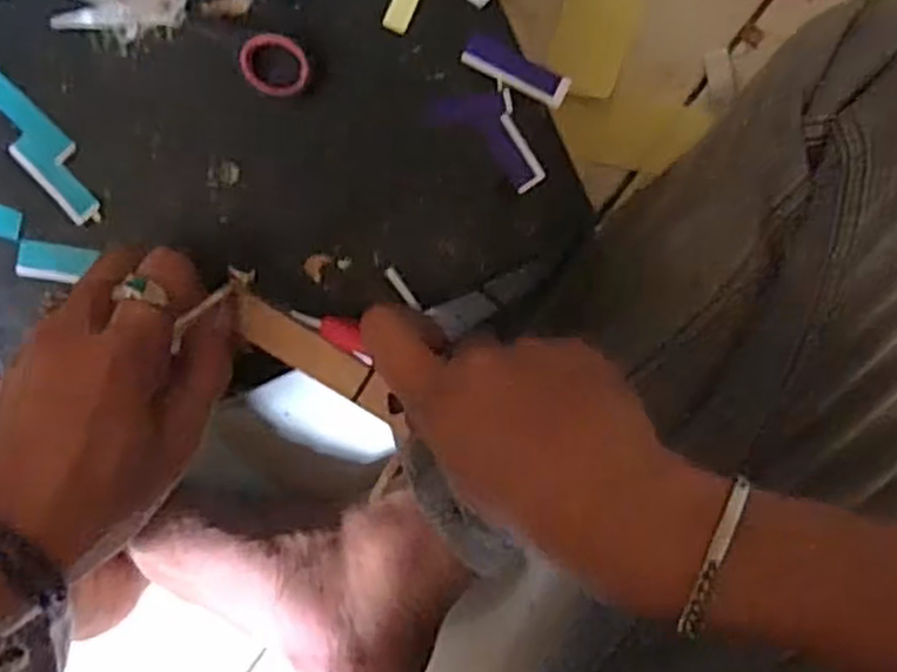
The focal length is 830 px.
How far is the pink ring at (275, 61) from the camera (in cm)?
35.8
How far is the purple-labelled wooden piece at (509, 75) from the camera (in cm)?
36.3
